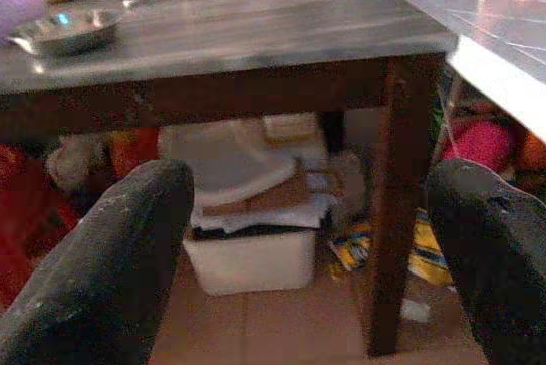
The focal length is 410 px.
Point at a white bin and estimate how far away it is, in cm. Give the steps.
Position in the image: (277, 261)
Opposite edges: (192, 265), (313, 261)
Size in the image = sqrt((313 - 192)^2 + (265 - 261)^2) = 121 px
Real size ≈ 27.9 cm
Distance = focal length * real size / size in the image = 410 * 27.9 / 121 = 94.5 cm
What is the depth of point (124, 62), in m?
0.471
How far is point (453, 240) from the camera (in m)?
0.087
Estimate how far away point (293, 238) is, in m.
0.894
